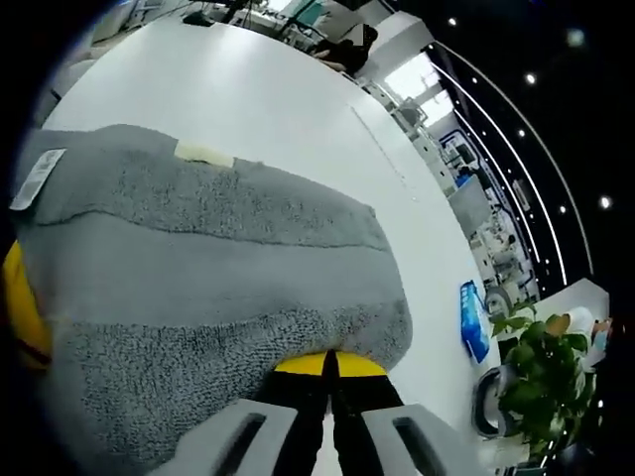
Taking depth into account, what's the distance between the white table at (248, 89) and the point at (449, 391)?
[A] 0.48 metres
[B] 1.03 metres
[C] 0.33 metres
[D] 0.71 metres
[A] 0.48 metres
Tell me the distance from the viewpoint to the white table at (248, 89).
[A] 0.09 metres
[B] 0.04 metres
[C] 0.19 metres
[C] 0.19 metres
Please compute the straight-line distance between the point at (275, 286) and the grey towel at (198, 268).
0.04 metres
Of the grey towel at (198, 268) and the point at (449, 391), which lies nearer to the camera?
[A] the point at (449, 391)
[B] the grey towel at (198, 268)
[B] the grey towel at (198, 268)
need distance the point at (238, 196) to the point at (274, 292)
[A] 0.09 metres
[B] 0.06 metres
[B] 0.06 metres
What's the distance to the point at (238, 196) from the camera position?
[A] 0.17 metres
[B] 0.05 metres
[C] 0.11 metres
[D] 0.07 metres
[C] 0.11 metres
